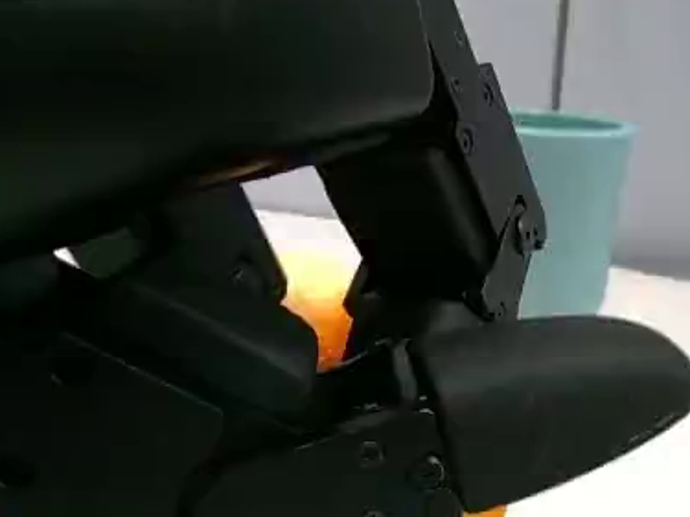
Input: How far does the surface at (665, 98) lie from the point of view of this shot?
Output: 40.8 centimeters
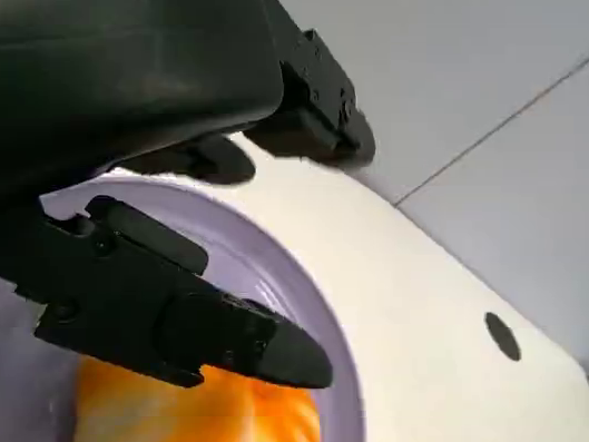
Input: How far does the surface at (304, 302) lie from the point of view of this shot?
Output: 27.9 centimeters
